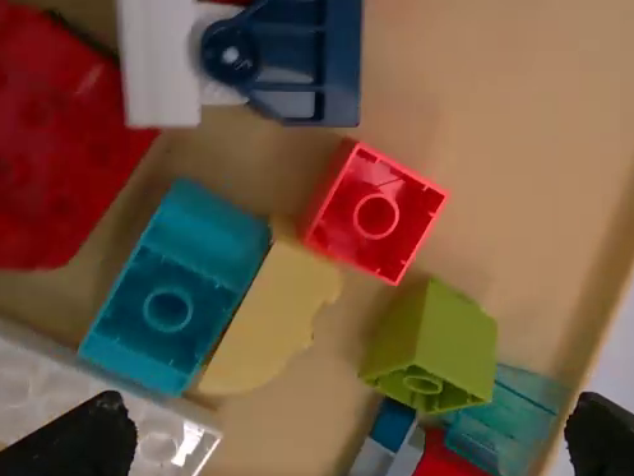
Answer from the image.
Range to the spot at pixel (342, 161)? (in centimeters) Digits only.

14

The red block located at (375, 213) nearer to the lens than the spot at pixel (561, 437)? Yes or no?

yes

The spot at pixel (482, 312) farther than the spot at pixel (96, 179) by? (in centimeters) Digits only.

5

Quick sanity check: the spot at pixel (40, 104) more than 20cm out from the camera? Yes or no?

no

Please give distance of the spot at pixel (561, 437) from the red block located at (375, 213). (in centimeters) Digits only.

12

So how far away from us is the spot at pixel (509, 343) in this picture? (in centimeters) Digits only.

19

depth of the spot at pixel (319, 313)
(in centimeters) Digits only.

17

